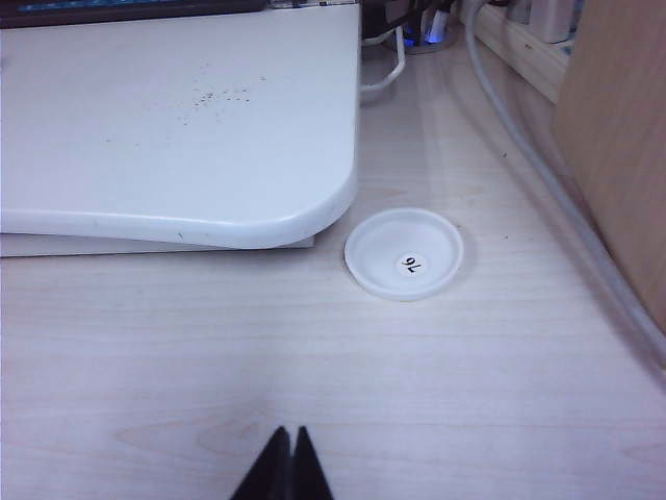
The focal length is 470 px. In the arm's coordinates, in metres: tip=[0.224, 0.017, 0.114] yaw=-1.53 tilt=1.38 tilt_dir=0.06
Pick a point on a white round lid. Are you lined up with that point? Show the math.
White round lid: at (403, 254)
Where the gripper would land, going straight down: below the image
Error right in the image ≈ 0.033 m
Error up in the image ≈ 0.160 m
Image right, in the arm's axes = (cos(yaw), sin(yaw)) = (cos(-1.53), sin(-1.53)) = (0.041, -0.999)
Image up, in the arm's axes = (-sin(yaw), cos(yaw)) = (0.999, 0.041)
Move = error right × image right + error up × image up = 0.033 × (0.041, -0.999) + 0.160 × (0.999, 0.041) = (0.161, -0.026) m
Goal = tip + move = (0.224, 0.017) + (0.161, -0.026) = (0.385, -0.009) m
Distance to move = √(0.161² + (-0.026)²) = 0.163 m
Lined up (within 0.02 m)? 0.163 ≥ 0.02, so no
